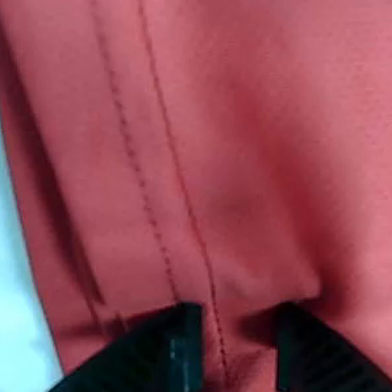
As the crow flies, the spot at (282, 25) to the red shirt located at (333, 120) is 0.018 m.
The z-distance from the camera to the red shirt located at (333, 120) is 0.103 m.
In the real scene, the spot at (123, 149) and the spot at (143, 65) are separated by 0.015 m, point to point.
